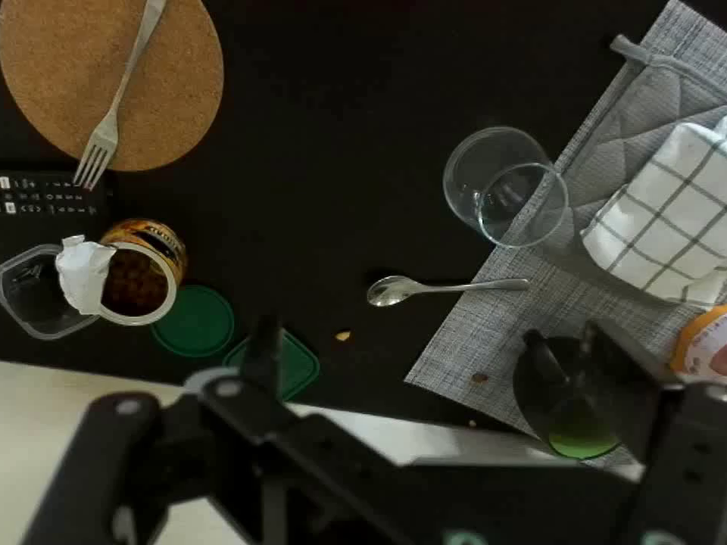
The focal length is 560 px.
[request] How far into the scene is the silver spoon at pixel [394, 290], counting from the camera?
[reply] The silver spoon at pixel [394, 290] has a depth from the camera of 56.7 centimeters.
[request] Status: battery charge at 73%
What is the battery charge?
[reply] 73%
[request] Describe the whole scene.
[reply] Various kitchen items are spread over a dark tabletop, with a cork mat and fork at the upper left and an open jar and green lids below them. A spoon and a clear glass lie near a grey placemat on the right, which holds cloths and other items. Blurry black gripper parts cover much of the bottom edge.
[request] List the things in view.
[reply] A fork, a round cork mat, a dark device with buttons, a clear plastic container, an open jar, two green lids, a spoon, a clear glass, a grey woven placemat, a grey quilted cloth item, a checked cloth, a dark cup-like object with green at its edge, and an orange and white item.
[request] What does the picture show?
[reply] A dark table seen from above, with kitchen items such as cutlery, a glass and an open jar of nuts or similar small brown food, and parts of a gripper at the bottom.
